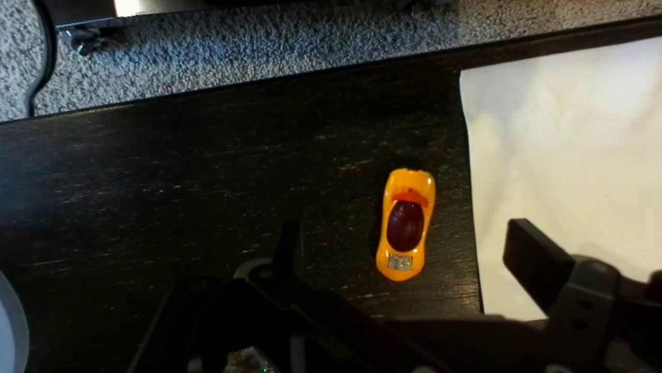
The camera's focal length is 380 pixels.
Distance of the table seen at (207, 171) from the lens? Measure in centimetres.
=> 25.1 cm
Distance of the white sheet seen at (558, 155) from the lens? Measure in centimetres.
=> 23.2 cm
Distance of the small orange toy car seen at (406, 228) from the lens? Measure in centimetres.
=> 22.7 cm
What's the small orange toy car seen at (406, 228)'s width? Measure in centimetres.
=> 2.8 cm
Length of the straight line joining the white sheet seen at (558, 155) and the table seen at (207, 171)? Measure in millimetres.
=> 221 mm
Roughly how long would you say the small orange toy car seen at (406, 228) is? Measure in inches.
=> 2.8 in
